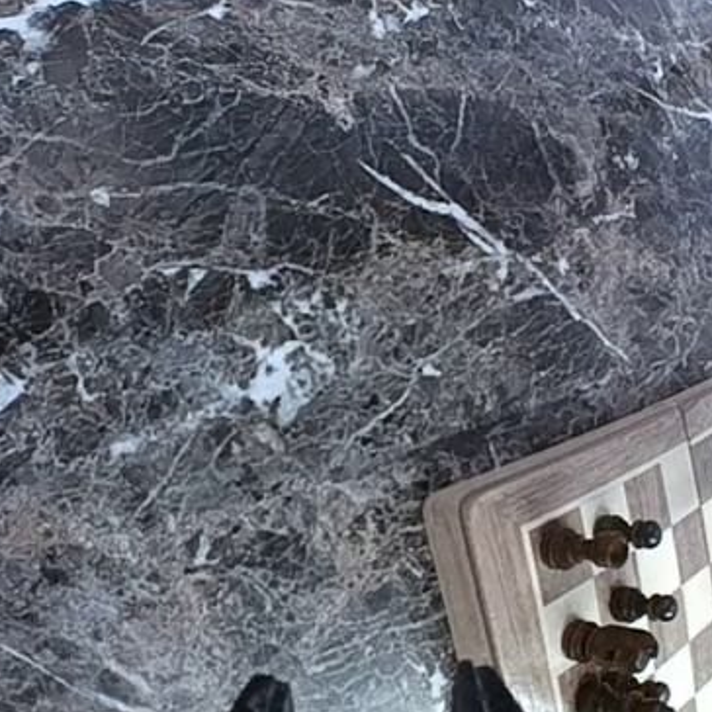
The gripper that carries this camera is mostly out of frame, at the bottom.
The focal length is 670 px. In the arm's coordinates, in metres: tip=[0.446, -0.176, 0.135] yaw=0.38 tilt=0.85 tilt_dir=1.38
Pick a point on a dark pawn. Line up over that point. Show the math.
Dark pawn: pixel (642, 534)
Going straight down, the gripper lands at: (171, 606)
Offset right in the image ~ 0.163 m
Offset up in the image ~ 0.017 m
Image right, in the arm's axes = (cos(yaw), sin(yaw)) = (cos(0.38), sin(0.38)) = (0.929, 0.371)
Image up, in the arm's axes = (-sin(yaw), cos(yaw)) = (-0.371, 0.929)
Move = offset right * image right + offset up * image up = 0.163 * (0.929, 0.371) + 0.017 * (-0.371, 0.929) = (0.145, 0.076) m
Goal = tip + move = (0.446, -0.176) + (0.145, 0.076) = (0.591, -0.100) m
Distance to move = sqrt(0.145**2 + 0.076**2) = 0.164 m
Lined up before moving (within 0.02 m)? 0.164 >= 0.02, so no
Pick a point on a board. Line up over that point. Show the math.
Board: pixel (677, 466)
Going straight down, the gripper lands at: (171, 606)
Offset right in the image ~ 0.225 m
Offset up in the image ~ 0.045 m
Image right, in the arm's axes = (cos(yaw), sin(yaw)) = (cos(0.38), sin(0.38)) = (0.929, 0.371)
Image up, in the arm's axes = (-sin(yaw), cos(yaw)) = (-0.371, 0.929)
Move = offset right * image right + offset up * image up = 0.225 * (0.929, 0.371) + 0.045 * (-0.371, 0.929) = (0.192, 0.125) m
Goal = tip + move = (0.446, -0.176) + (0.192, 0.125) = (0.638, -0.051) m
Distance to move = sqrt(0.192**2 + 0.125**2) = 0.229 m
Lined up before moving (within 0.02 m)? 0.229 >= 0.02, so no
